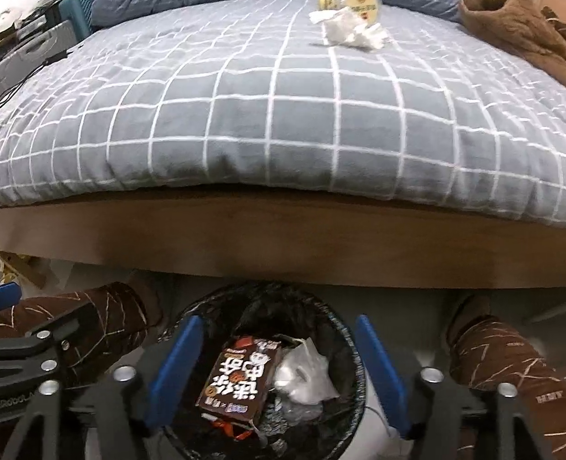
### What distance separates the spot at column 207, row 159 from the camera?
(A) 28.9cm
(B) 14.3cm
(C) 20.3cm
(C) 20.3cm

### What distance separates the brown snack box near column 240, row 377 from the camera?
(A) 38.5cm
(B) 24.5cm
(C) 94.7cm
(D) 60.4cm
(A) 38.5cm

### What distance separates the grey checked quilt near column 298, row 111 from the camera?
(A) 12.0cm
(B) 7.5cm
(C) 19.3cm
(C) 19.3cm

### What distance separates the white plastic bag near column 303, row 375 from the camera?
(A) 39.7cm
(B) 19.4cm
(A) 39.7cm

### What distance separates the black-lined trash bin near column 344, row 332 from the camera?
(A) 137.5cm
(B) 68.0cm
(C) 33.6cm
(C) 33.6cm

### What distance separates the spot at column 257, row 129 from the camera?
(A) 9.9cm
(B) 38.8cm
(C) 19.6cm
(C) 19.6cm

